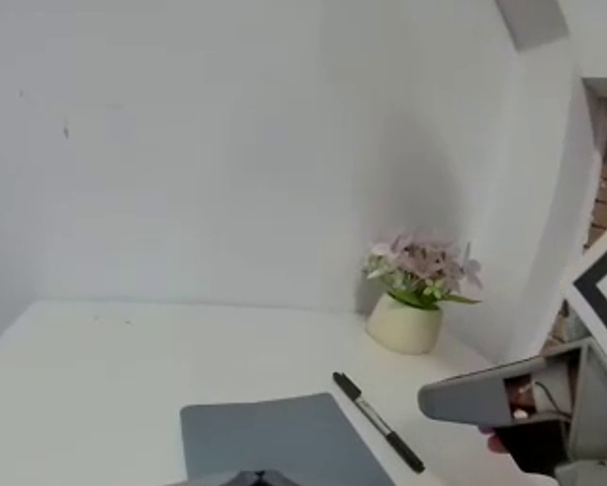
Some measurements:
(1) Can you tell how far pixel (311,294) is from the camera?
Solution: roughly 543 millimetres
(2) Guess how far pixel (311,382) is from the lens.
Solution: roughly 305 millimetres
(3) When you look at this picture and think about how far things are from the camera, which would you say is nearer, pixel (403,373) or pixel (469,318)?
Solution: pixel (403,373)
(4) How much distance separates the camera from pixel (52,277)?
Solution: roughly 355 millimetres
